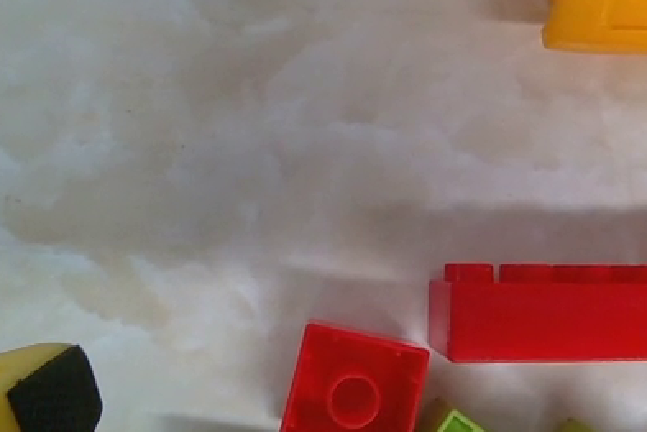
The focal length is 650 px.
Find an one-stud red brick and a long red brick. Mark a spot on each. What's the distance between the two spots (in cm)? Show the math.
One-stud red brick: pixel (355, 399), depth ≈ 16.0 cm
Long red brick: pixel (613, 312), depth ≈ 16.2 cm
Gap in the image plane ≈ 6.8 cm
Depth gap = 16.2 - 16.0 = 0.2 cm
Total distance = √(gap in the image plane² + depth gap²) = √(6.8² + 0.2²) = 6.8 cm
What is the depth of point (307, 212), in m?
0.187
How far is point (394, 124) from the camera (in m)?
0.196
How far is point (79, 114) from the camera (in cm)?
18.4
